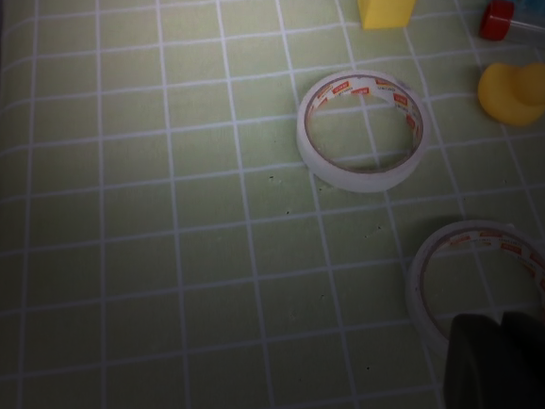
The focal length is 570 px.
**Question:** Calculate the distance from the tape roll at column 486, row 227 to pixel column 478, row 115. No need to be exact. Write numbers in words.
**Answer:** Eleven centimetres

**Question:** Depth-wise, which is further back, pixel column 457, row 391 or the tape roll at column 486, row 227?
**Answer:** The tape roll at column 486, row 227

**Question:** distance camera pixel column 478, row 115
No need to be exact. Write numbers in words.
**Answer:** Forty-seven centimetres

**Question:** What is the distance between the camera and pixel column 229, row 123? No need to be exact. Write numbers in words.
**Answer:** Forty-six centimetres

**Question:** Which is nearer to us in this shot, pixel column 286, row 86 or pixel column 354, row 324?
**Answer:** Pixel column 354, row 324

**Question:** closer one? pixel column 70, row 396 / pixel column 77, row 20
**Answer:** Pixel column 70, row 396

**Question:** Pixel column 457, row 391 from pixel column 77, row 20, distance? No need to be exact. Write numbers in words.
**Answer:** Forty-nine centimetres

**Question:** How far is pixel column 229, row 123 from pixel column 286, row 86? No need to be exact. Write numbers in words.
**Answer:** Six centimetres

